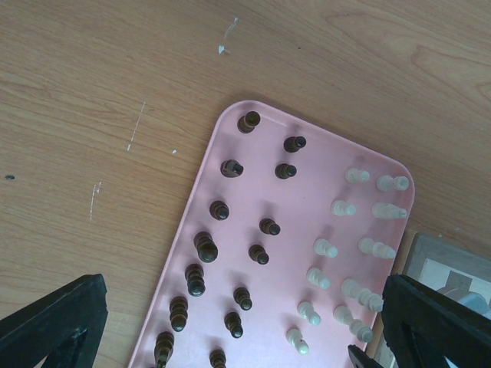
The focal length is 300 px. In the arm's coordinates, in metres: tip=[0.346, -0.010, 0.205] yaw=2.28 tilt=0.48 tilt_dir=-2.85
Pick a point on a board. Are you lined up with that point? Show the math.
Board: pixel (453, 269)
Going straight down, the gripper lands at: (202, 223)
Offset right in the picture: about 0.261 m
Offset up in the picture: about -0.053 m
Picture right, in the arm's axes = (cos(yaw), sin(yaw)) = (cos(2.28), sin(2.28)) = (-0.651, 0.759)
Picture up, in the arm's axes = (-sin(yaw), cos(yaw)) = (-0.759, -0.651)
Move = offset right * picture right + offset up * picture up = 0.261 * (-0.651, 0.759) + (-0.053) * (-0.759, -0.651) = (-0.130, 0.233) m
Goal = tip + move = (0.346, -0.010) + (-0.130, 0.233) = (0.216, 0.223) m
Distance to move = sqrt((-0.130)^2 + 0.233^2) = 0.267 m
Lined up (within 0.02 m)? 0.267 >= 0.02, so no
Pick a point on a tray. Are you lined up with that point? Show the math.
Tray: pixel (299, 199)
Going straight down, the gripper lands at: (202, 223)
Offset right in the picture: about 0.097 m
Offset up in the picture: about 0.021 m
Picture right, in the arm's axes = (cos(yaw), sin(yaw)) = (cos(2.28), sin(2.28)) = (-0.651, 0.759)
Picture up, in the arm's axes = (-sin(yaw), cos(yaw)) = (-0.759, -0.651)
Move = offset right * picture right + offset up * picture up = 0.097 * (-0.651, 0.759) + 0.021 * (-0.759, -0.651) = (-0.079, 0.060) m
Goal = tip + move = (0.346, -0.010) + (-0.079, 0.060) = (0.267, 0.050) m
Distance to move = sqrt((-0.079)^2 + 0.060^2) = 0.099 m
Lined up (within 0.02 m)? 0.099 >= 0.02, so no
